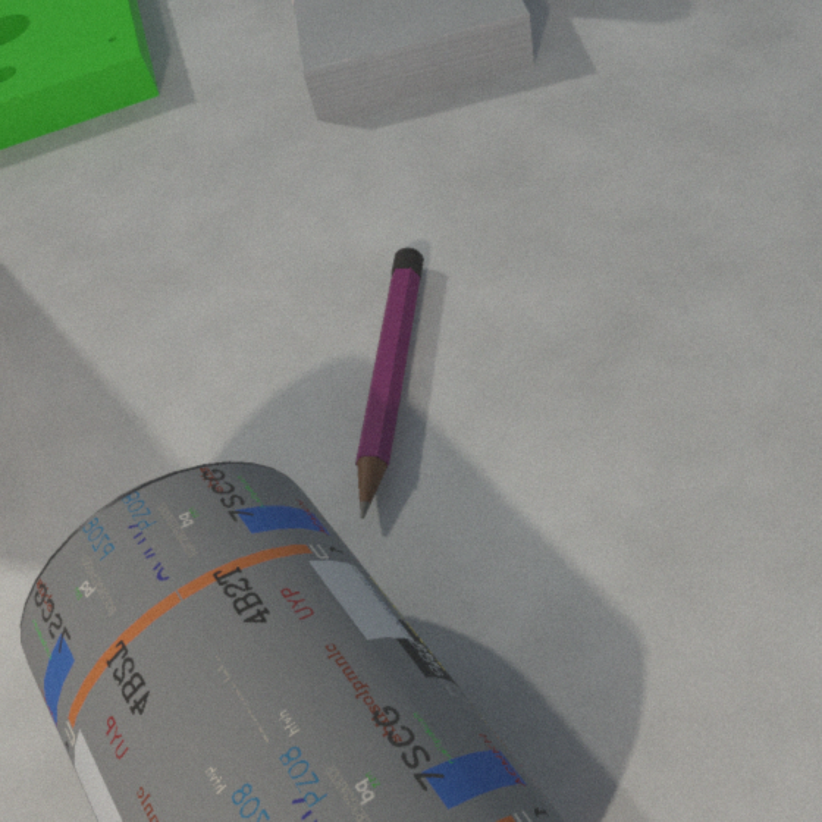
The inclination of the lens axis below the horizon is 51°.
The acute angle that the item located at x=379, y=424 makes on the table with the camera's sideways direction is 83°.
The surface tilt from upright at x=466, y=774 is 44°.
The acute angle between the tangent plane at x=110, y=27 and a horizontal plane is 0°.
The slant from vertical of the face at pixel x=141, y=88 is 0°.
